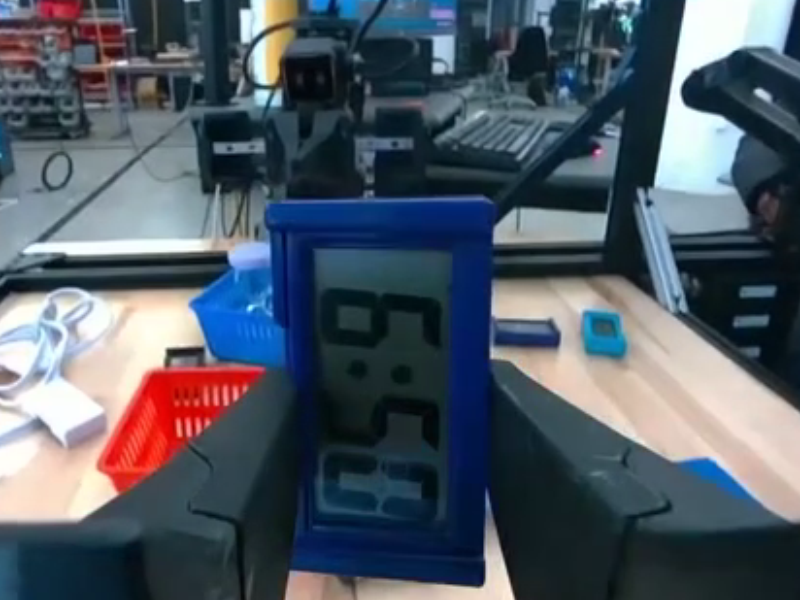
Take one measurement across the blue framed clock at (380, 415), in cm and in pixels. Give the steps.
Actual size: about 5.7 cm
Opposite edges: (380, 199), (380, 577)
Size in pixels = 577 - 199 = 378 px
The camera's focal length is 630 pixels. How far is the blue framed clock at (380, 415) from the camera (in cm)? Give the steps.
Depth = focal length * actual size / size in pixels = 630 * 5.7 / 378 = 9.5 cm
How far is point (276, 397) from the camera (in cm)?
8.9
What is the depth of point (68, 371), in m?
0.558
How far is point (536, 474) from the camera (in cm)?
7.8
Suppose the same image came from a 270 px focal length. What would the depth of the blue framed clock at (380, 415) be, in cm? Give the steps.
Depth = focal length * actual size / size in pixels = 270 * 5.7 / 378 = 4.1 cm
